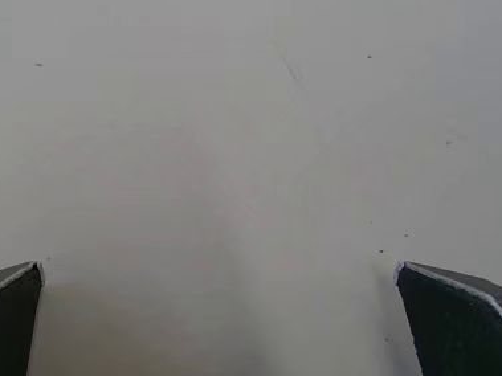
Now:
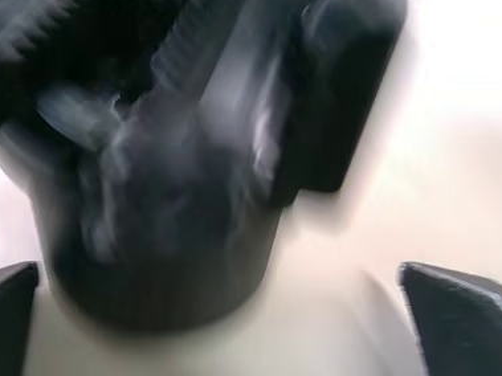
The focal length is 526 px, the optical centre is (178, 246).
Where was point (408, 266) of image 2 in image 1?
on the gripper
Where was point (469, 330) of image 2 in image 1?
on the gripper
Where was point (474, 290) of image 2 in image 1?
on the gripper
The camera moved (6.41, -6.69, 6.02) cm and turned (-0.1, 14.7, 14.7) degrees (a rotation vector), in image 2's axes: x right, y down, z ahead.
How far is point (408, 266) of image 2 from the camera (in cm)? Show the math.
Match in image 1: it moves with the camera, so can't triangulate
Depth by eye ≈ 9.7 cm
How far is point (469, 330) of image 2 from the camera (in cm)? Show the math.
Match in image 1: it moves with the camera, so can't triangulate
Depth by eye ≈ 7.9 cm
